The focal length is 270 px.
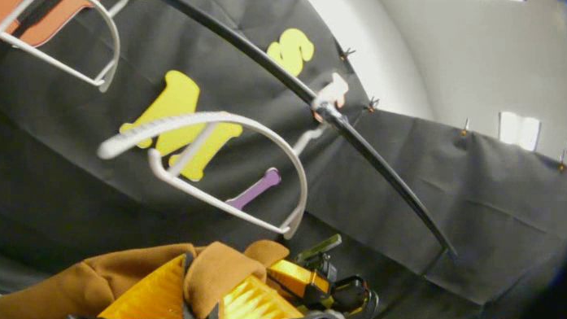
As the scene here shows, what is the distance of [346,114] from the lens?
124.5cm

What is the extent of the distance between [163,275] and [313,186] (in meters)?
1.12

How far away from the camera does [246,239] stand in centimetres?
108.8

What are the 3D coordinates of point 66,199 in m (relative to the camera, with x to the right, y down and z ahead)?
(-0.599, 0.150, 0.542)

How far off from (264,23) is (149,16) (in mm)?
413

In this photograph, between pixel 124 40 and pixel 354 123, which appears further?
pixel 354 123

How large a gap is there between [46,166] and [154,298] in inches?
26.70

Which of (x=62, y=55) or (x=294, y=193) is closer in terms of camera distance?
(x=62, y=55)

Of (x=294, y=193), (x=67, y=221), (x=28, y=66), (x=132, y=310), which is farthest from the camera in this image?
(x=294, y=193)

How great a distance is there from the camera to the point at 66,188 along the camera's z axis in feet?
1.75

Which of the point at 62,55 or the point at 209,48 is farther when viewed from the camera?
the point at 209,48

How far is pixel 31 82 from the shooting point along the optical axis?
1.252ft

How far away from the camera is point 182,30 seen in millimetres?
621

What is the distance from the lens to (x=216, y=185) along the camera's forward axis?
0.84 m

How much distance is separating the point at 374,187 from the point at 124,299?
3.527 feet

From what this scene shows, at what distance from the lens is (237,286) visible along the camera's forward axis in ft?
0.37

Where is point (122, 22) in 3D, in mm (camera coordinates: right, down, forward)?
(-396, -416, 496)

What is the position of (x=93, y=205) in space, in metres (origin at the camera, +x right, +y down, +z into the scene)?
(-0.549, 0.172, 0.611)

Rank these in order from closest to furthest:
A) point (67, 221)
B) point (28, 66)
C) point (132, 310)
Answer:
point (132, 310) → point (28, 66) → point (67, 221)

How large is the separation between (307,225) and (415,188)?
0.50 m

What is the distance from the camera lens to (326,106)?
0.29 meters

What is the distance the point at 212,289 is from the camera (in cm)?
10.3

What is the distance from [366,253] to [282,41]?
97.7cm
